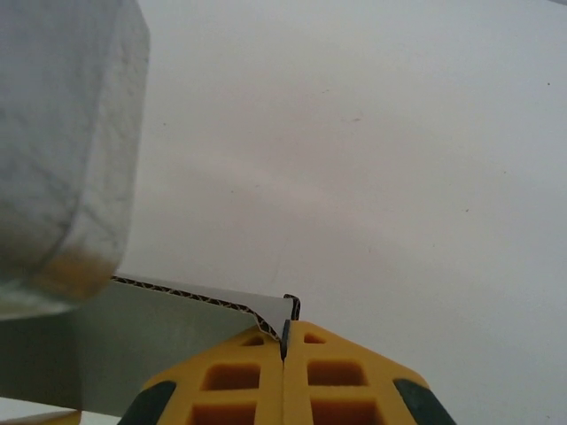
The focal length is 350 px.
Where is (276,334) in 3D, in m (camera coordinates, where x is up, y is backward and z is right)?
(-0.029, -0.083, -0.002)

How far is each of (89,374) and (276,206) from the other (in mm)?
157

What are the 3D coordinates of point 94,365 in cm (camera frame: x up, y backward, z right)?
(-4.7, -10.6, -5.9)

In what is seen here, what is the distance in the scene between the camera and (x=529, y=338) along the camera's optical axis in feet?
0.672

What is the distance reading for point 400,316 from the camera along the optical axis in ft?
0.690

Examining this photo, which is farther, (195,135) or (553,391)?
(195,135)

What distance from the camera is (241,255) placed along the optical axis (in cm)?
22.7

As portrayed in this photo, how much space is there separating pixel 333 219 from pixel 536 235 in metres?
0.139

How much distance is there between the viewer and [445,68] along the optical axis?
0.306m

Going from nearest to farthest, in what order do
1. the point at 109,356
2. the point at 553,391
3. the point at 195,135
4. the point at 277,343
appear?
the point at 277,343, the point at 109,356, the point at 553,391, the point at 195,135

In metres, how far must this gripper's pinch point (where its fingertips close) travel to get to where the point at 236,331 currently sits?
0.014

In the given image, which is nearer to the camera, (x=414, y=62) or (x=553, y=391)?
(x=553, y=391)

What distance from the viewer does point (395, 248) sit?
230 millimetres

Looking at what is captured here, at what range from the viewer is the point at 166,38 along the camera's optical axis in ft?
1.056

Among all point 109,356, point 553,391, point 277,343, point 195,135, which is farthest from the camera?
point 195,135

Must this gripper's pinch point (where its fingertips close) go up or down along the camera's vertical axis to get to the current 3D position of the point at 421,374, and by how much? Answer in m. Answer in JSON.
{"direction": "down", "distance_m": 0.057}

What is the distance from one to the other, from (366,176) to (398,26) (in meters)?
0.179

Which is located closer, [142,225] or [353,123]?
[142,225]

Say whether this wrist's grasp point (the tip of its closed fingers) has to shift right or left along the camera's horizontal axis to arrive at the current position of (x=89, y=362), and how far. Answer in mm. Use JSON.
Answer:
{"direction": "left", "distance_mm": 62}

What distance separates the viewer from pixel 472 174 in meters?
0.256

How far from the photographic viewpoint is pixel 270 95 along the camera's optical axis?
11.40 inches

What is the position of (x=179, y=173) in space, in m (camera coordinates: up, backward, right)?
(0.028, -0.255, -0.078)

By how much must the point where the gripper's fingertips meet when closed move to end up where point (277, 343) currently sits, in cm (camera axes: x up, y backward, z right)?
(0.6, 1.4, -0.3)

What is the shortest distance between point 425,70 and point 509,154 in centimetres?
10.3

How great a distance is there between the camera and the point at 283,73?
0.301 m

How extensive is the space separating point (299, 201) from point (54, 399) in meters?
0.174

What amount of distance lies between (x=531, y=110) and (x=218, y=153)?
26.0cm
